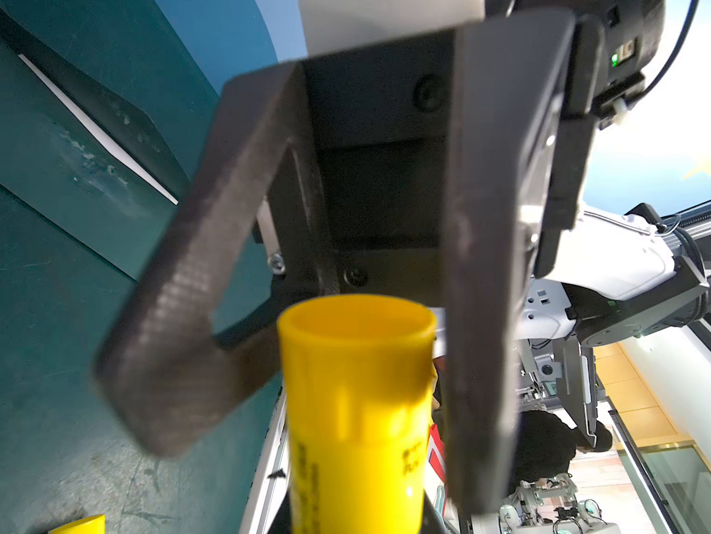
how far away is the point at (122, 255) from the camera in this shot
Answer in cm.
Its depth is about 27.3 cm.
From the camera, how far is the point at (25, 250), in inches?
It's 8.5 in away.
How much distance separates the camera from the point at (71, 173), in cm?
About 26.2 cm.
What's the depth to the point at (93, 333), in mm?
Its depth is about 232 mm.
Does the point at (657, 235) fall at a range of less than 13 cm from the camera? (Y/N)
N
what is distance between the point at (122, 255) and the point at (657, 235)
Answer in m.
Somewhere around 0.491 m.
